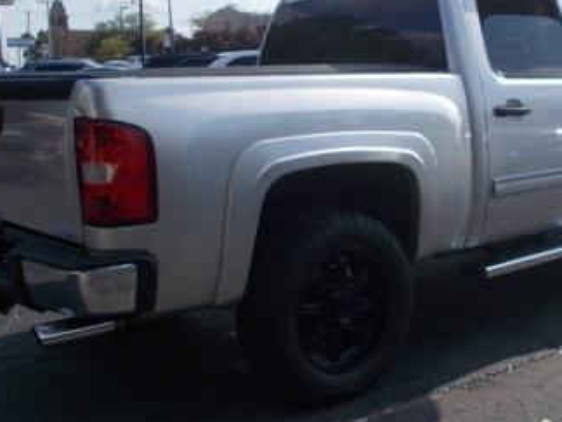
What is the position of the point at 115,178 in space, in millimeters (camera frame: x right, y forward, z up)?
(-603, 3236, 124)

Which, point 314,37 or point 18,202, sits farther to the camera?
point 314,37

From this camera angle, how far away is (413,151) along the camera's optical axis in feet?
13.0

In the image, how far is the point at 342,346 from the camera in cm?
403

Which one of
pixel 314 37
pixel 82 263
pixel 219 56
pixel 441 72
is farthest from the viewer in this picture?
pixel 219 56

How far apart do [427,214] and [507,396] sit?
0.93 meters

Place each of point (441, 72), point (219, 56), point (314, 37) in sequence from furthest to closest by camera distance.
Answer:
point (219, 56) > point (314, 37) > point (441, 72)

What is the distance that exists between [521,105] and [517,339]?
4.36 feet

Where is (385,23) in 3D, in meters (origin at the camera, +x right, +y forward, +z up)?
(0.59, 4.76, 1.05)

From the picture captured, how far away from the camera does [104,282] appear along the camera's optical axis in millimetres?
3247

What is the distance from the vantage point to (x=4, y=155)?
387cm

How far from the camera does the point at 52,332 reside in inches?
133

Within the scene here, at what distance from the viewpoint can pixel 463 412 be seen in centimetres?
387

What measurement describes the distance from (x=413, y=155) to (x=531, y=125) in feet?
3.19

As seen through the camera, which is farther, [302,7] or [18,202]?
[302,7]

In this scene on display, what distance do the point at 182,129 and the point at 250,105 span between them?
12.9 inches

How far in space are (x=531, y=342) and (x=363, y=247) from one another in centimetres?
147

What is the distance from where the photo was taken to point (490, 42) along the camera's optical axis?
457 cm

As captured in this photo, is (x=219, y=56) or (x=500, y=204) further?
(x=219, y=56)

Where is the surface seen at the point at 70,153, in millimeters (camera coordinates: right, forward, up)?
(-791, 3345, 220)

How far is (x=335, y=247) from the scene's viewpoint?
3763mm

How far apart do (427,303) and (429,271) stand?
817 mm

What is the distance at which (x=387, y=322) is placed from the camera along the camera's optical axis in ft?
13.3
